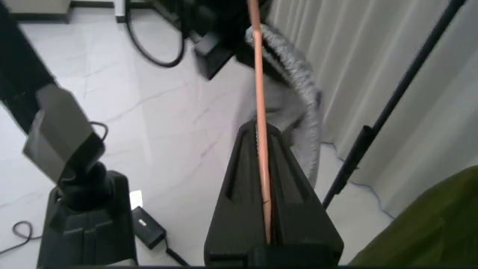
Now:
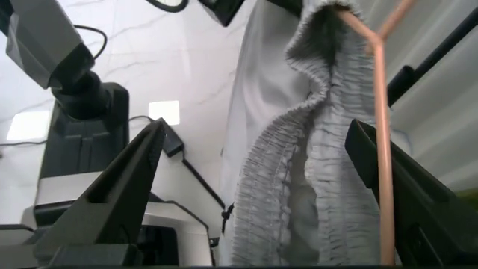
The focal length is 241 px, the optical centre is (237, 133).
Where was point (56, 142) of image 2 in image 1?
[53, 240]
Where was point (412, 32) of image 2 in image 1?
[350, 103]
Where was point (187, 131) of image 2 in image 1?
[166, 216]
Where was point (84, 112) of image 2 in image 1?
[87, 202]
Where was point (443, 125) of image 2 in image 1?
[398, 174]
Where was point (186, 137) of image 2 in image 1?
[166, 224]
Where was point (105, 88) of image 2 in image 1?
[108, 176]
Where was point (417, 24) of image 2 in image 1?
[351, 97]
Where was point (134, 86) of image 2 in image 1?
hidden
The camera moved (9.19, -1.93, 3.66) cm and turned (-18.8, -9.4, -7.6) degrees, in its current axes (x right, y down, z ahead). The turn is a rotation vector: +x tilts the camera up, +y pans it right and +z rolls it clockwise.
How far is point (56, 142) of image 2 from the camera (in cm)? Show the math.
Same point in image 1: (53, 240)
Lens distortion: small
With the camera's turn undone = (53, 240) rotated by (18.8, 9.4, 7.6) degrees = (113, 131)
Disparity in x = 113 - 56 = 57 px
Pixels from centre = 113 - 237 = -124 px
Depth = (focal length * move right - pixels from centre * move ahead) / disparity = (241 * 9.19 - (-124) * 3.66) / 57 = (2214.79 - (-453.84)) / 57 = 2668.63 / 57 = 46.8 cm
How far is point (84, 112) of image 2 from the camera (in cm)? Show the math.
Same point in image 1: (87, 202)
Lens distortion: small
With the camera's turn undone = (87, 202) rotated by (18.8, 9.4, 7.6) degrees = (138, 103)
Disparity in x = 138 - 84 = 54 px
Pixels from centre = 138 - 237 = -99 px
Depth = (focal length * move right - pixels from centre * move ahead) / disparity = (241 * 9.19 - (-99) * 3.66) / 54 = (2214.79 - (-362.34)) / 54 = 2577.13 / 54 = 47.7 cm
